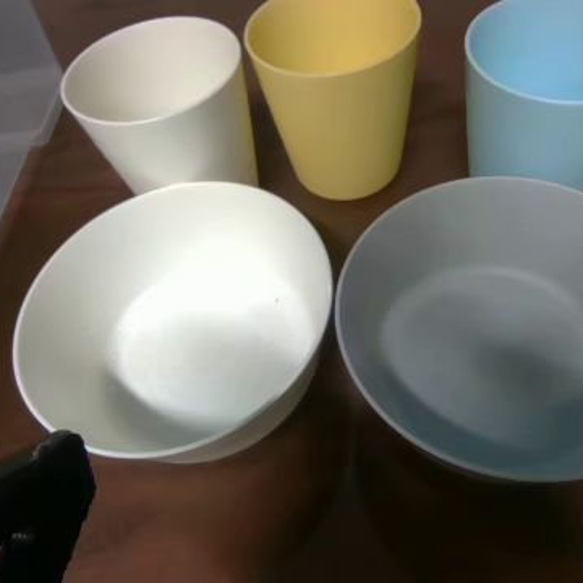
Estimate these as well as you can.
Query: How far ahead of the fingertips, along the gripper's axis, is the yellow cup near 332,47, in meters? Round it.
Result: Approximately 0.22 m.
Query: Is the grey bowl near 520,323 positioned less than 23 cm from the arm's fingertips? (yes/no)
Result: Yes
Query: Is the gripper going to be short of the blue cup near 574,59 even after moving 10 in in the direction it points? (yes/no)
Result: No
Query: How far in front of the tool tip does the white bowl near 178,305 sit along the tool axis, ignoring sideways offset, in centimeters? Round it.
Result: Roughly 15 cm ahead of the tips.
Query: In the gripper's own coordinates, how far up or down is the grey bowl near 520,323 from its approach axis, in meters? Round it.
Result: You'd move 0.04 m down.
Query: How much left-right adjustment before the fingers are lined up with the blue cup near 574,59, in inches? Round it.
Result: Something like 4 in right.
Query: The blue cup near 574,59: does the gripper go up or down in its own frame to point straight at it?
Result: It's up.
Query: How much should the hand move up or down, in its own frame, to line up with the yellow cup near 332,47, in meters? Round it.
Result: Move 0.07 m up.
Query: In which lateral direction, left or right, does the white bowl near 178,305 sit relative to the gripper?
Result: Pretty sure it's left.
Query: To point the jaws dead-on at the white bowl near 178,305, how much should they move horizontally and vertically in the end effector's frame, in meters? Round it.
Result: Move 0.07 m left and 0.04 m down.
